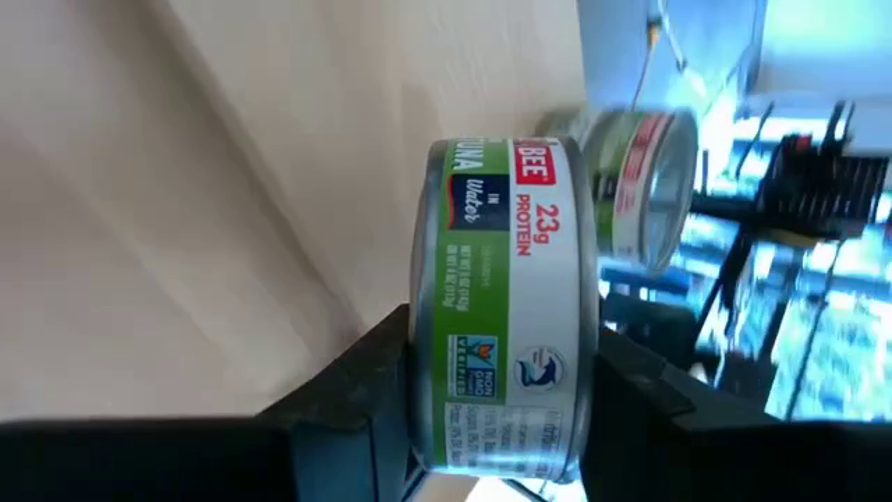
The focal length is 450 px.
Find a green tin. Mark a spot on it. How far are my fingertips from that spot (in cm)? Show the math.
Where the fingertips would meet: at (487, 327), depth ~ 10.9 cm
Green tin: at (505, 307), depth ~ 7.9 cm
Forward = object depth - fingertip depth = 7.9 - 10.9 = -3.0 cm
Right of the fingertips ~ 0.0 cm
Down from the fingertips ~ -0.8 cm
Straight-line distance = sqrt(forward**2 + right**2 + down**2) = sqrt((-3.0)**2 + 0.0**2 + (-0.8)**2) = 3.1 cm
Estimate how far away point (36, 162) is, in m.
0.131
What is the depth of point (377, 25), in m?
0.154
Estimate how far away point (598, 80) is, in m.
2.072
